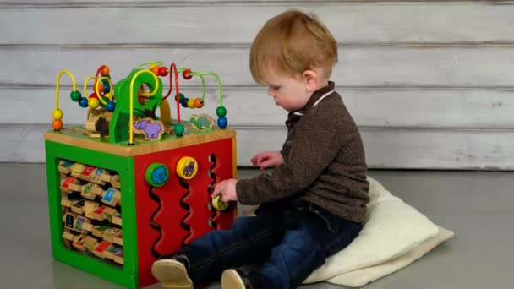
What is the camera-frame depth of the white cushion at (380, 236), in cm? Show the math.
Opposite edges: (372, 177), (307, 283)
Actual size parallel to the image plane ~ 29.2 cm
Size in pixels = sqrt((372 - 307)**2 + (283 - 177)**2) = 124 px
Focal length ~ 640 px
Depth = focal length * actual size / size in pixels = 640 * 29.2 / 124 = 150.7 cm
